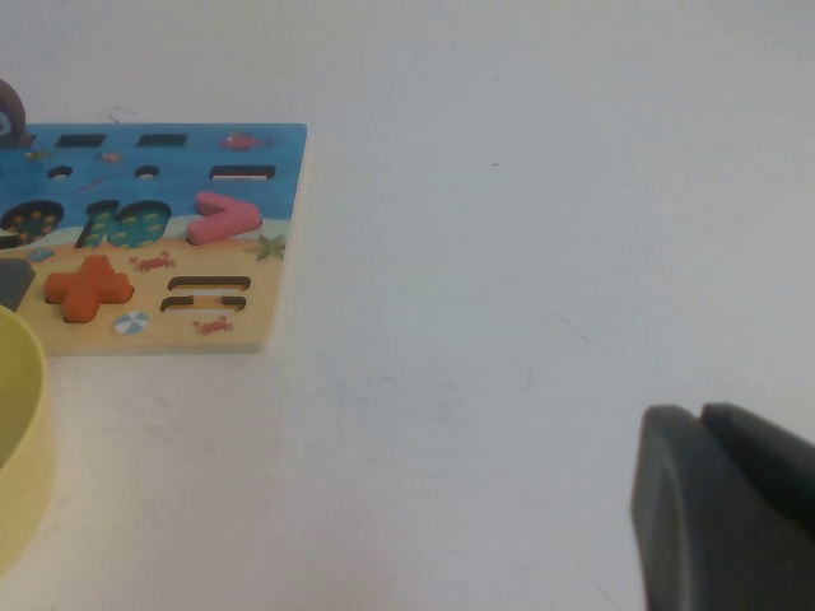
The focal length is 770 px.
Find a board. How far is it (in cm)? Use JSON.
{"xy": [145, 232], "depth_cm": 36.1}
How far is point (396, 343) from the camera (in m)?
0.31
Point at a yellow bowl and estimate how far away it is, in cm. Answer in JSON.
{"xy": [27, 433], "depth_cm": 22.5}
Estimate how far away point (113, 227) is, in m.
0.36
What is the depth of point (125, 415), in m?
0.28
